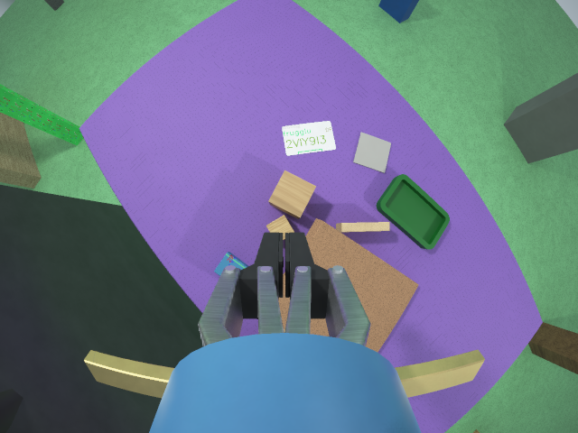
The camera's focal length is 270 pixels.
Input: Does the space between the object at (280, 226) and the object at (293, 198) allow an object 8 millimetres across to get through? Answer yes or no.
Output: no
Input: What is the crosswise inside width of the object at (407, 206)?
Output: 59 millimetres
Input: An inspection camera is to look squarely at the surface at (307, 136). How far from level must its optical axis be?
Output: 90°
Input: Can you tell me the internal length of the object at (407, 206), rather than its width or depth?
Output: 111 millimetres
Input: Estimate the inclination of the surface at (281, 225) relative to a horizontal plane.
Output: 0°
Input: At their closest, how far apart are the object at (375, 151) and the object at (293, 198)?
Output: 87 millimetres
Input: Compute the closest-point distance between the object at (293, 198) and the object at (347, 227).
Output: 58 millimetres
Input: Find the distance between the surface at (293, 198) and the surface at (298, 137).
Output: 124 millimetres
